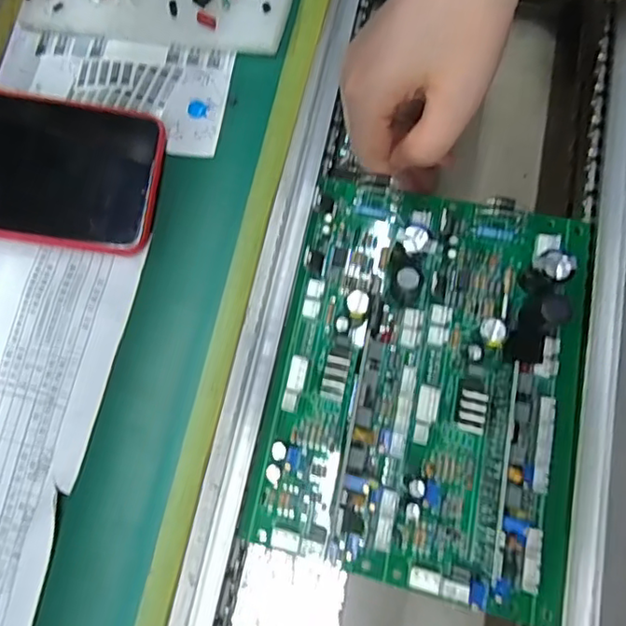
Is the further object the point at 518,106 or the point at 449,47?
the point at 518,106

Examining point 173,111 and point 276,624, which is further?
point 276,624

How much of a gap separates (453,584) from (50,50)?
34.1cm

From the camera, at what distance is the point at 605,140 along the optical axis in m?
0.315

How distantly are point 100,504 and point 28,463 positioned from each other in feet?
0.137

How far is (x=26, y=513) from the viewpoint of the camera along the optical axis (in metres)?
0.277

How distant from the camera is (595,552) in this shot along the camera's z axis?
0.907 feet

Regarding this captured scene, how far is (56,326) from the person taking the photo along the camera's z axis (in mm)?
289

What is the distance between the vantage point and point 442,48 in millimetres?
249

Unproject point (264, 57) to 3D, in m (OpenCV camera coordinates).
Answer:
(-0.026, -0.139, 0.306)

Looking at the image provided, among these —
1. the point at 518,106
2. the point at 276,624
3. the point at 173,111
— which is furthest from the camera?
the point at 518,106

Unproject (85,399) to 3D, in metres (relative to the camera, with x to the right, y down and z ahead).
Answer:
(-0.109, 0.040, 0.282)

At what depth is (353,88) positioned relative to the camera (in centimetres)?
26.6

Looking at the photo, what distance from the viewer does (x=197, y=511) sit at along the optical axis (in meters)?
0.274

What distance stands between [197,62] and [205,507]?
22.8 cm

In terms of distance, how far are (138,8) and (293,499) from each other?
0.873 feet

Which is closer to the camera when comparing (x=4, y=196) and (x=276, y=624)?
(x=4, y=196)

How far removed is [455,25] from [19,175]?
0.708ft

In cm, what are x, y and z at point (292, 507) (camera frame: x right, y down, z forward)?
(-1.1, 8.6, 28.6)

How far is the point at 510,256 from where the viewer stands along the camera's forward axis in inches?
11.95

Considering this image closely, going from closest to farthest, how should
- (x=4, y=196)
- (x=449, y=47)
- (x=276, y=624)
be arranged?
(x=449, y=47) → (x=4, y=196) → (x=276, y=624)

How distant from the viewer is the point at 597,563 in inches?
10.83

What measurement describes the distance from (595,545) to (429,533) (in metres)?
0.066
